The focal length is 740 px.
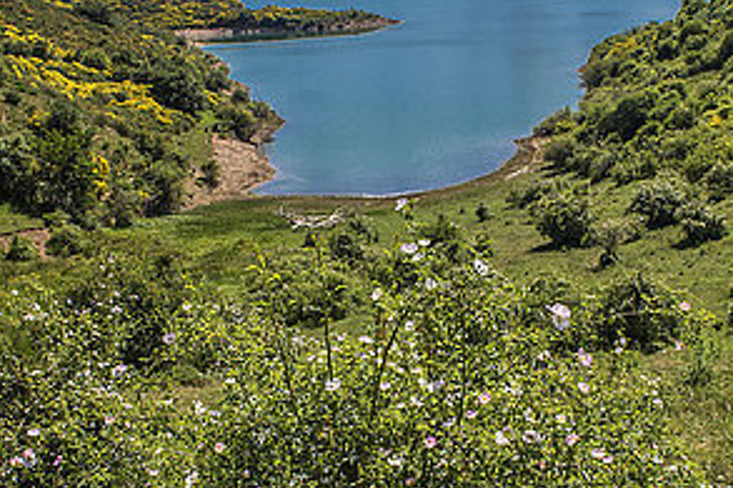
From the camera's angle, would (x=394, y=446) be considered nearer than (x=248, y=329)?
Yes

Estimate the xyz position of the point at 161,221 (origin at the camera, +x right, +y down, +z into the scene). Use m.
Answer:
(-14.26, -1.44, 52.94)

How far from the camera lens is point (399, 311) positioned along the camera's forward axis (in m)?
4.85

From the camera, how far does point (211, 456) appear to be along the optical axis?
4687 millimetres

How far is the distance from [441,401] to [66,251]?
42382 mm

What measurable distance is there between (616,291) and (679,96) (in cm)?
5039

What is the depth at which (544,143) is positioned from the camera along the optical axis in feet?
239

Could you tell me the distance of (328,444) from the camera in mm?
4456

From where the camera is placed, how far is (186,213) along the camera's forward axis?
187 ft

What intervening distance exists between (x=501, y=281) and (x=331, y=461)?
72.0 inches

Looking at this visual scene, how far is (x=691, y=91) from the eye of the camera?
6573 cm

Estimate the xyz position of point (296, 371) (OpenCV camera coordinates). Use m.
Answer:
(-0.45, 0.85, 4.86)

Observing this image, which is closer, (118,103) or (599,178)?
(599,178)

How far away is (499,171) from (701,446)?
5593 cm

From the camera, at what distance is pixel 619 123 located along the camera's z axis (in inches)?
2472

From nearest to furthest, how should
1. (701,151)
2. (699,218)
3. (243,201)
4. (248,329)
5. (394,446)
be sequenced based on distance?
(394,446)
(248,329)
(699,218)
(701,151)
(243,201)

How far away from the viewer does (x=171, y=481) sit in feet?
15.6

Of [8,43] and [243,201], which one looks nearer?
[243,201]

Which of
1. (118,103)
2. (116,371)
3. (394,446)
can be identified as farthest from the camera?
(118,103)

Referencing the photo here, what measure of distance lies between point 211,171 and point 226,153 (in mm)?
8911

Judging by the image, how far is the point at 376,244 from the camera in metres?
40.0

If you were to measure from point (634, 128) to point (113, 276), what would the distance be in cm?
5110

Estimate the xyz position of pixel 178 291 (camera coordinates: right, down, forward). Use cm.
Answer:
(-548, 145, 2206)
